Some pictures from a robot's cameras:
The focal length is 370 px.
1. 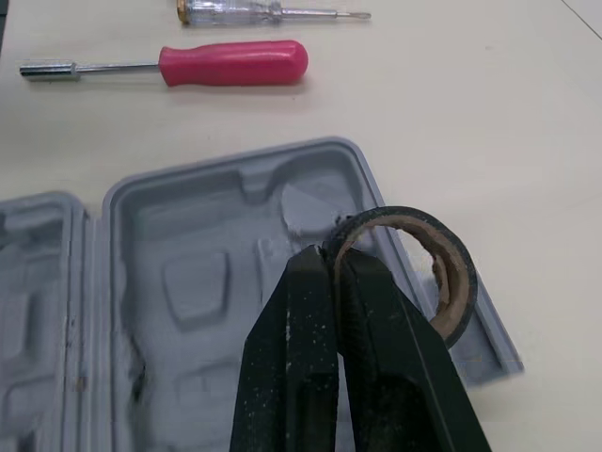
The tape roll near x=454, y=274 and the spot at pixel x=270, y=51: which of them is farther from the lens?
the spot at pixel x=270, y=51
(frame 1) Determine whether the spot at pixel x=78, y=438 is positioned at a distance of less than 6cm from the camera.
no
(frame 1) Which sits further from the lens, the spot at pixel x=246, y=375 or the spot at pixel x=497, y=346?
The spot at pixel x=497, y=346, I'd say.
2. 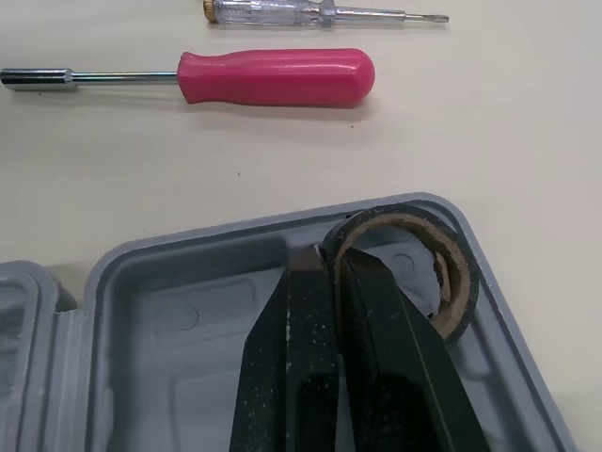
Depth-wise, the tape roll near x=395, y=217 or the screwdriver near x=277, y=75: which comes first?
The tape roll, it seems.
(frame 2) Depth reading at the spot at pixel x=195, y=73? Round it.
Around 16cm.
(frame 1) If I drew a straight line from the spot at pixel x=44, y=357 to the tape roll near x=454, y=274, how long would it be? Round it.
Straight line: 15cm.
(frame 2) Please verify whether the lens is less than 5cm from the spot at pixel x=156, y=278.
no
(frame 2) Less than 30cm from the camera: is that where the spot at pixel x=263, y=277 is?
yes
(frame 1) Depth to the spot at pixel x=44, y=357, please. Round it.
14cm.
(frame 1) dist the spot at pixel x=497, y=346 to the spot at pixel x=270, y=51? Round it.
~19cm
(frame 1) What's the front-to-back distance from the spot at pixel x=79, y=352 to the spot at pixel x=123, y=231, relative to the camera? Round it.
3cm farther.
